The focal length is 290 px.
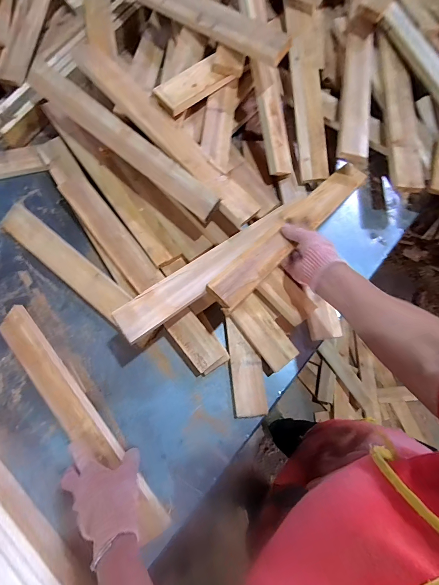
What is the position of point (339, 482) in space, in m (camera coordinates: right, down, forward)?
(0.109, 0.173, 0.262)

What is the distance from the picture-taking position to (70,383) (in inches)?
20.98

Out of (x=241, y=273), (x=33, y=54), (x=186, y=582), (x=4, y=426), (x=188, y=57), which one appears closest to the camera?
(x=241, y=273)

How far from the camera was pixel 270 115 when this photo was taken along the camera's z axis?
634mm

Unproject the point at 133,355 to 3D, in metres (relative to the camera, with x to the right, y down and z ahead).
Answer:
(-0.175, 0.128, 0.583)

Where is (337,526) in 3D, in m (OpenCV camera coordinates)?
(0.094, 0.185, 0.228)

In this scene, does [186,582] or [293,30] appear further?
[186,582]

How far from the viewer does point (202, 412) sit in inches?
22.08

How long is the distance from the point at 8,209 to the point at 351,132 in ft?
2.652

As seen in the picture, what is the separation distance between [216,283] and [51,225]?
0.440 metres

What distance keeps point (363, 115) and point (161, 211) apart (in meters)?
0.524

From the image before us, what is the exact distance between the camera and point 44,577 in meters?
0.437

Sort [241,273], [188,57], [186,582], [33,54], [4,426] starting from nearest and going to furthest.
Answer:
[241,273] < [4,426] < [188,57] < [33,54] < [186,582]

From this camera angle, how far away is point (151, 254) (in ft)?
1.917

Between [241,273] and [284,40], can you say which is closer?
[241,273]

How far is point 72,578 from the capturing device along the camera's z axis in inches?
18.04

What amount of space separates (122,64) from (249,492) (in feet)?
5.027

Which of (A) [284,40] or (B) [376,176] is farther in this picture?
(B) [376,176]

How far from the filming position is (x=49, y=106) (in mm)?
637

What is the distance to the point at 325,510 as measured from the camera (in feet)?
0.812

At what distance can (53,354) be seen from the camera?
0.553m

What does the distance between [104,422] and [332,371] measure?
3.374ft

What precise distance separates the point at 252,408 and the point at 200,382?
112mm
